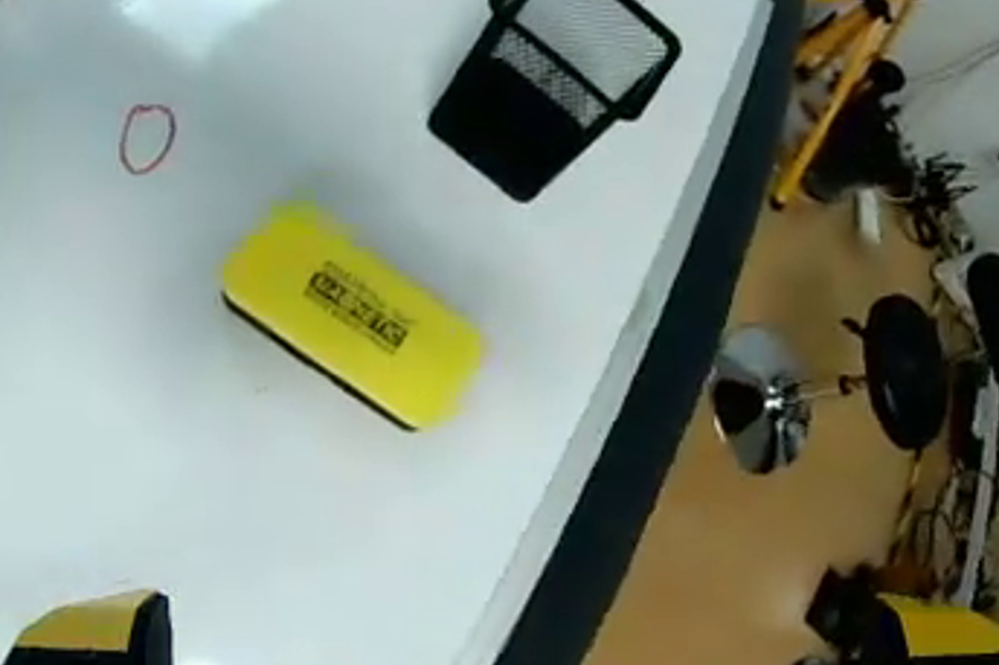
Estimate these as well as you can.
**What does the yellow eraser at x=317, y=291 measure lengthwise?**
111 millimetres end to end.

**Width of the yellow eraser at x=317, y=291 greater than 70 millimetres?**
no

